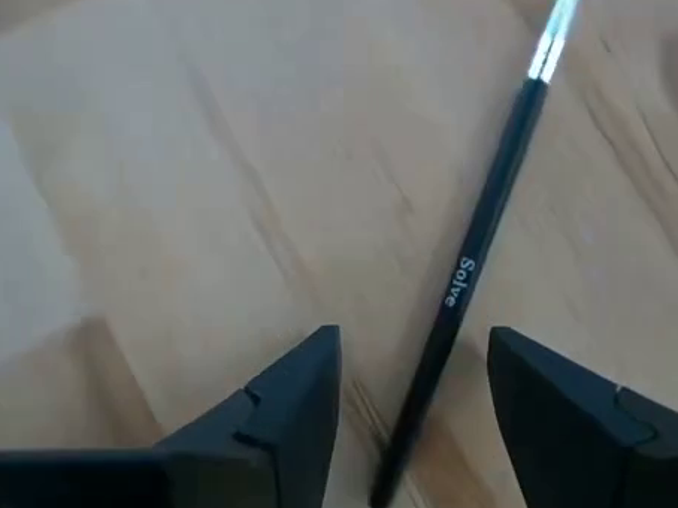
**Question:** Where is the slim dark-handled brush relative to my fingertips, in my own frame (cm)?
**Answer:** The slim dark-handled brush is 2 centimeters to the right, 5 centimeters up and 2 centimeters forward.

